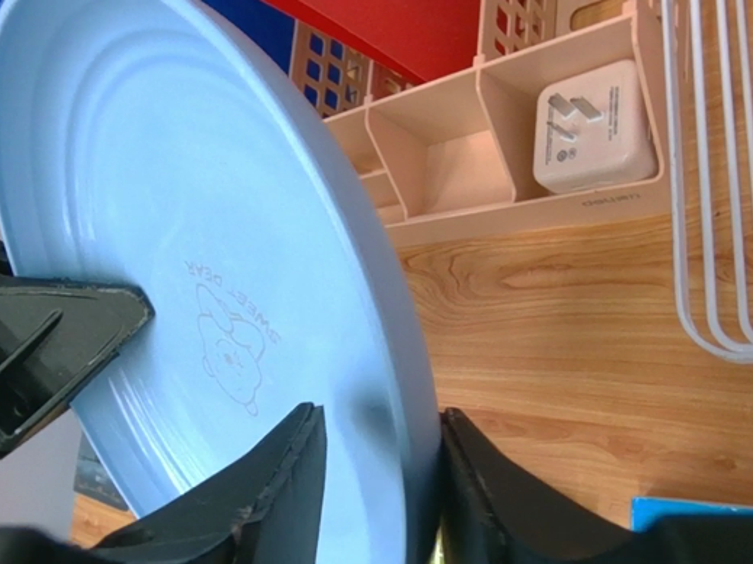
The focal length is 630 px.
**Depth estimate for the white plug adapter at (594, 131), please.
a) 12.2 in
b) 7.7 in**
a) 12.2 in

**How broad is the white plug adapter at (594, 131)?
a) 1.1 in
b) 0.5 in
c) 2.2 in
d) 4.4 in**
c) 2.2 in

